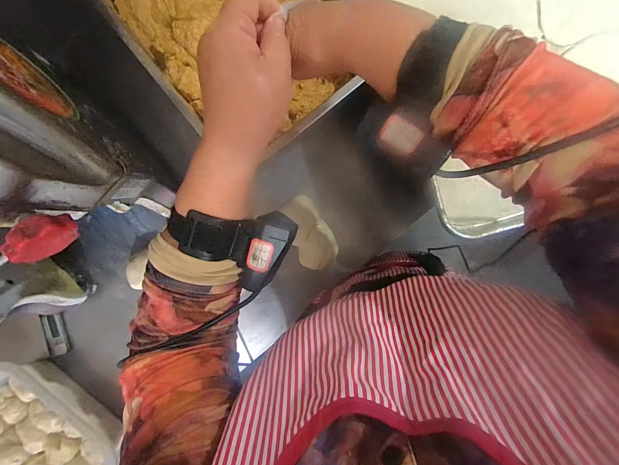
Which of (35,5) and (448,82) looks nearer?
(448,82)

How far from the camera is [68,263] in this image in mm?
495

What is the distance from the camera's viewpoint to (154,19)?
0.415 m

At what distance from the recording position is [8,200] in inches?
8.11

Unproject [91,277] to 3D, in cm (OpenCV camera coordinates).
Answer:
(-38.9, 8.1, 53.1)

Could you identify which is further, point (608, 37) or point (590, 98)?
point (608, 37)

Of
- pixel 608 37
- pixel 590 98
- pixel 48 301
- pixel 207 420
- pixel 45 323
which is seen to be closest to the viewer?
pixel 590 98

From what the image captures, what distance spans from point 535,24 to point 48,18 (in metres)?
0.710

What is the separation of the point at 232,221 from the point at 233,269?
4.5 centimetres

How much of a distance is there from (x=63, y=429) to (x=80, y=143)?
1.571ft

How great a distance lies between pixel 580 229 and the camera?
0.614ft

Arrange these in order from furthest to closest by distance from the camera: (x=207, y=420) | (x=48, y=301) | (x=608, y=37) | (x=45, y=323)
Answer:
1. (x=45, y=323)
2. (x=48, y=301)
3. (x=608, y=37)
4. (x=207, y=420)

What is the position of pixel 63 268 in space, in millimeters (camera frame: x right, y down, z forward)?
(-403, 59, 486)

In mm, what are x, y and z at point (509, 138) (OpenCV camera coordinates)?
(125, -59, 186)

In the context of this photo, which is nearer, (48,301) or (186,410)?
(186,410)

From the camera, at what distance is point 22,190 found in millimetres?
210

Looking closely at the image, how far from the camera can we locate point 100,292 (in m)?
0.550

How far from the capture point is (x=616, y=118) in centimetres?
16.4

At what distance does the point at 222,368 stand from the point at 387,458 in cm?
15.2

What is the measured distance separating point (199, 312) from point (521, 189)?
0.862 feet

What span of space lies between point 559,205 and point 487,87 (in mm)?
90

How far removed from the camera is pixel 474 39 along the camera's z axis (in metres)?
0.184

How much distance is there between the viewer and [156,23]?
0.417 meters
